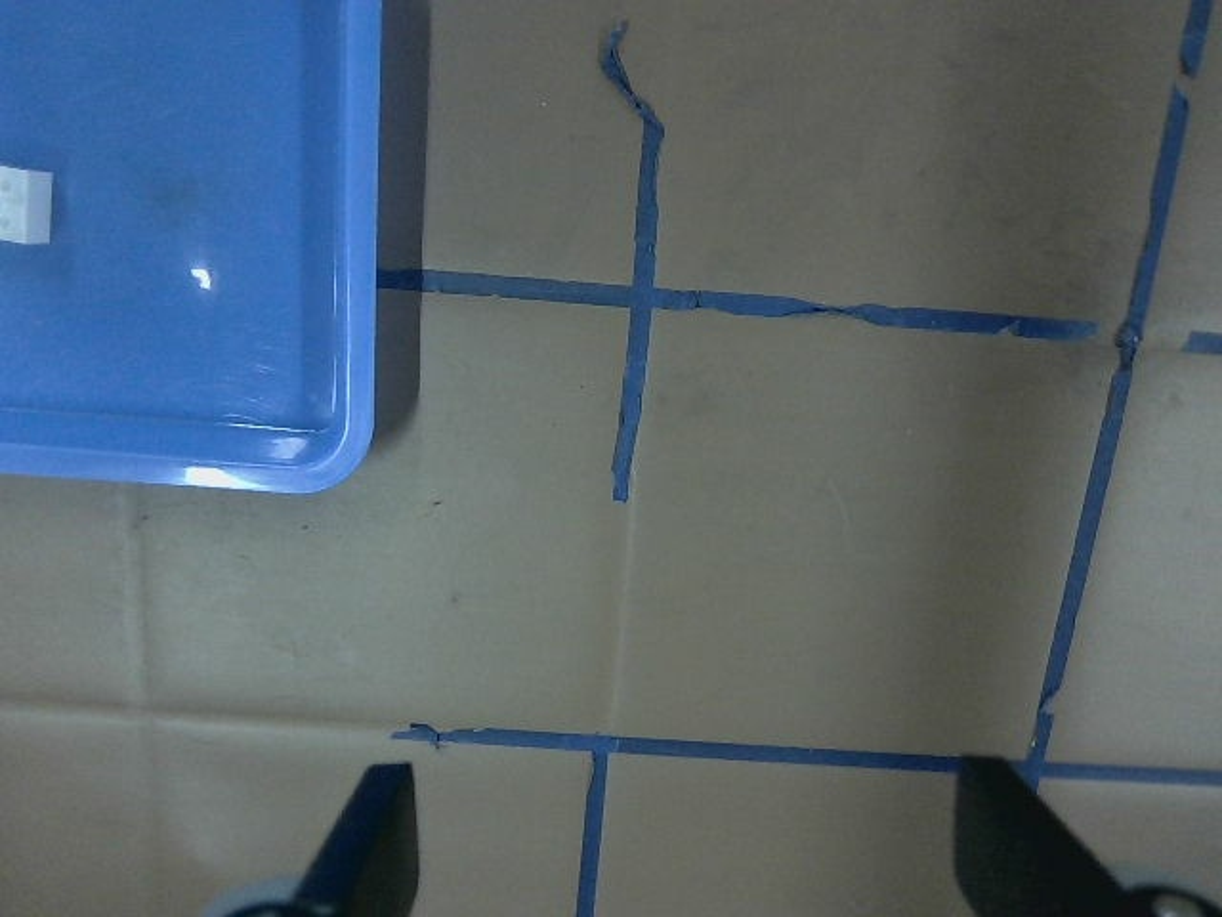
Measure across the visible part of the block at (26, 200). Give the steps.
Actual size ≈ 3.3 cm
Opposite edges: (26, 169), (26, 243)
Size in the image = 243 - 169 = 74 px
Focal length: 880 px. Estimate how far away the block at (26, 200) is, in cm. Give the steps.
Depth = focal length * actual size / size in the image = 880 * 3.3 / 74 = 39.2 cm
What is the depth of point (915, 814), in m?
0.487
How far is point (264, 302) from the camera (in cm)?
41.7
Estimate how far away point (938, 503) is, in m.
0.443
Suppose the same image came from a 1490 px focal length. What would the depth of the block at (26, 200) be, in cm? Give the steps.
Depth = focal length * actual size / size in the image = 1490 * 3.3 / 74 = 66.4 cm
